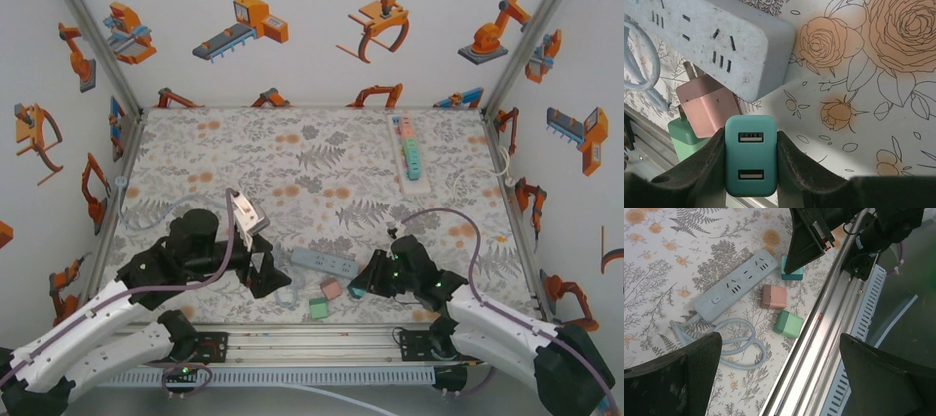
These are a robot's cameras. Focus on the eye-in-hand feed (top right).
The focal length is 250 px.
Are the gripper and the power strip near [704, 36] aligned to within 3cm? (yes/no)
no

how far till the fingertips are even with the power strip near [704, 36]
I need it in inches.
1.7

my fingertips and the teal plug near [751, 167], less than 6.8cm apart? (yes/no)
yes

